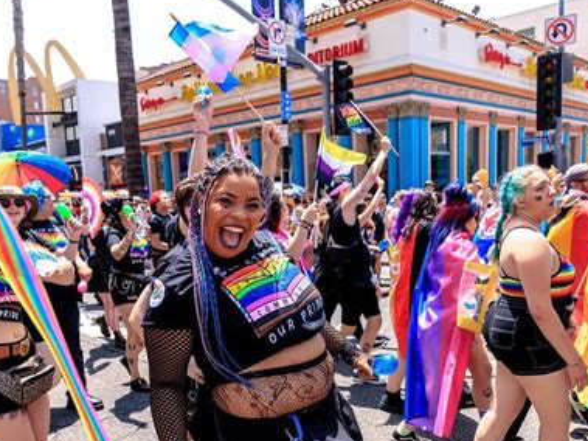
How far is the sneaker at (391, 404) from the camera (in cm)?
448.0
